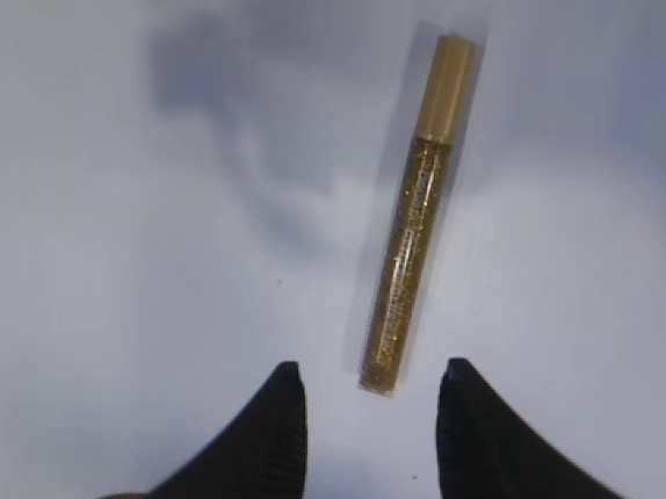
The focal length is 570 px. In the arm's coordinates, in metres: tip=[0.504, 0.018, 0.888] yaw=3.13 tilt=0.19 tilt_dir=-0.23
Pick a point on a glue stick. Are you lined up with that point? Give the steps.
Glue stick: pixel (410, 246)
Where the gripper would land: (406, 241)
Gap right in the picture ≈ 0.001 m
Gap up in the picture ≈ -0.002 m
Picture right, in the arm's axes = (cos(yaw), sin(yaw)) = (cos(3.13), sin(3.13)) = (-1.000, 0.012)
Picture up, in the arm's axes = (-sin(yaw), cos(yaw)) = (-0.012, -1.000)
Move = gap right × picture right + gap up × picture up = 0.001 × (-1.000, 0.012) + (-0.002) × (-0.012, -1.000) = (-0.001, 0.002) m
Target = tip + move = (0.504, 0.018) + (-0.001, 0.002) = (0.503, 0.020) m
Length of the move = √((-0.001)² + 0.002²) = 0.002 m
Lined up (within 0.02 m)? 0.002 < 0.02, so yes
